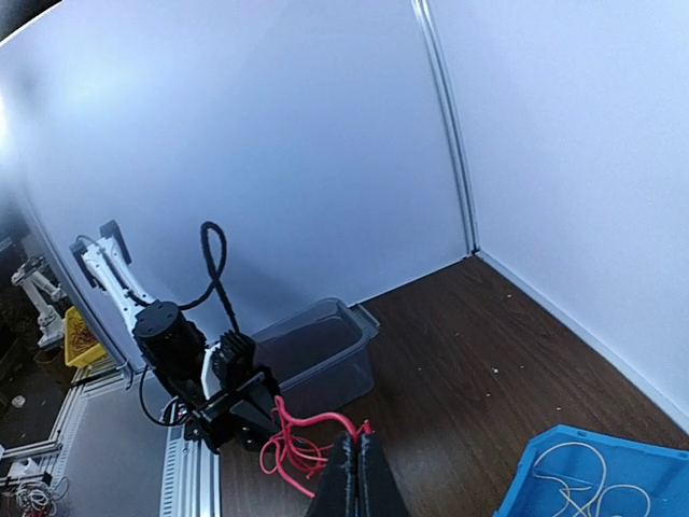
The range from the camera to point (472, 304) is 76 centimeters.
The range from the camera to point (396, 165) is 84 centimeters.
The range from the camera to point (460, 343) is 68 centimeters.
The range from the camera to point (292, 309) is 91 centimeters.
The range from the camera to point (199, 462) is 57 centimeters.
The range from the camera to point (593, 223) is 50 centimeters.
